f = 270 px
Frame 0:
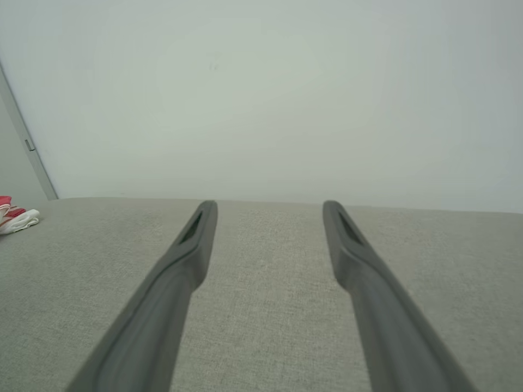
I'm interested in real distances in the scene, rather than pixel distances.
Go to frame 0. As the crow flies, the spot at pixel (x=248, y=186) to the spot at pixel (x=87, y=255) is 39.7 cm.
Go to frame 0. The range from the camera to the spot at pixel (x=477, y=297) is 25.9 cm.
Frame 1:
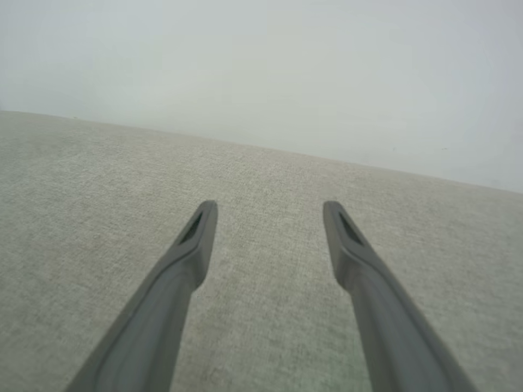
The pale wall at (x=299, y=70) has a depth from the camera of 41.7 cm.
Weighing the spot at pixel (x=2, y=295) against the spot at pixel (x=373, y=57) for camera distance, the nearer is the spot at pixel (x=2, y=295).
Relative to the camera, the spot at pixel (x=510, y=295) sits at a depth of 13.8 cm.
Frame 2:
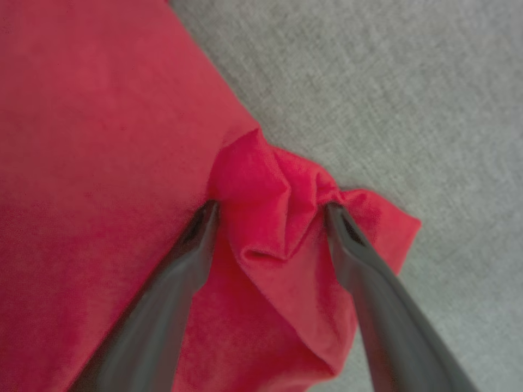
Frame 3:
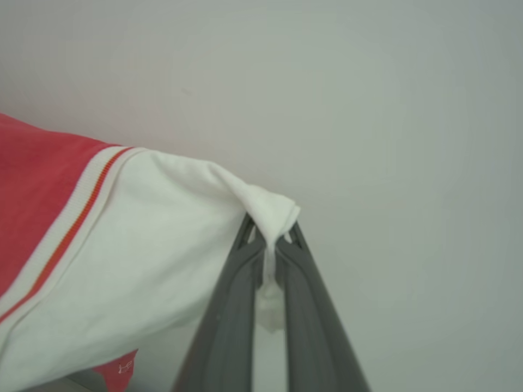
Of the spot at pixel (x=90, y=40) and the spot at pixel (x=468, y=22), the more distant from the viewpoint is the spot at pixel (x=90, y=40).
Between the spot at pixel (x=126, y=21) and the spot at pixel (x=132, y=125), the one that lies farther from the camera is the spot at pixel (x=132, y=125).
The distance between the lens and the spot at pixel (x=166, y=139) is 28.3 cm.
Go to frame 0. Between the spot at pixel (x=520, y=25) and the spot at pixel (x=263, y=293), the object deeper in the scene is the spot at pixel (x=520, y=25).
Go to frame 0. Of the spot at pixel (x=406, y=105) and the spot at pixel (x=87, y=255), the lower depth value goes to the spot at pixel (x=87, y=255).
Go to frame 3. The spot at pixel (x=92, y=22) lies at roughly 25.0 cm from the camera.
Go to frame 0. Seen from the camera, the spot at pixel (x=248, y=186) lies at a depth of 69.5 cm.
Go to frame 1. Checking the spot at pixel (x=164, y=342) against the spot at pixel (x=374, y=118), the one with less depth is the spot at pixel (x=164, y=342).
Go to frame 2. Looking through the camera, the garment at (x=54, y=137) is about 8.1 cm away.
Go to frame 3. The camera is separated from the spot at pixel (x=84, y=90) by 27.7 cm.
